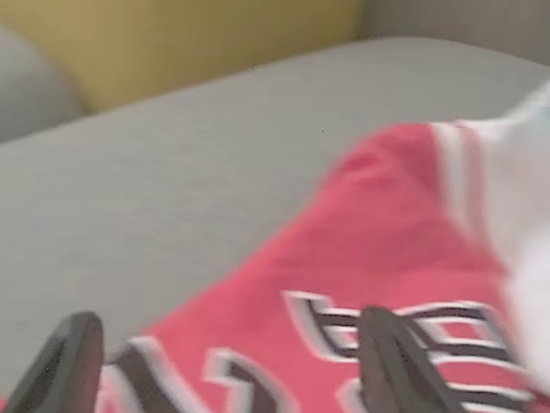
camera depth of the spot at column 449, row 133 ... 244 millimetres.
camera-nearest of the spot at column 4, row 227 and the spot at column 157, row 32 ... The spot at column 4, row 227.
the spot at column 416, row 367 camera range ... 91 millimetres.
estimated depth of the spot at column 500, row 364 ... 193 millimetres.
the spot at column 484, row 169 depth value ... 244 millimetres.
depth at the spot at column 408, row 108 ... 451 millimetres.
